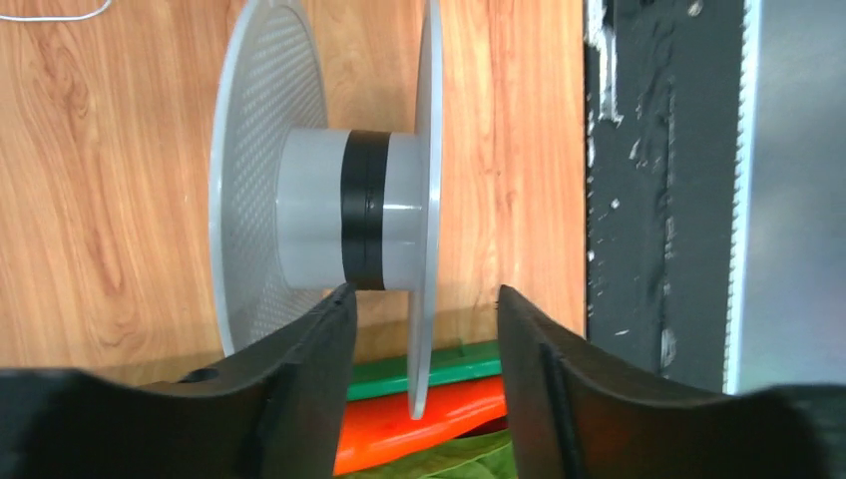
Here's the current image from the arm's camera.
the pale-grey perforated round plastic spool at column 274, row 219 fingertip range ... 7.7 cm
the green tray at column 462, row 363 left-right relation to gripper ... right
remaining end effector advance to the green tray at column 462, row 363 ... 3.9 cm
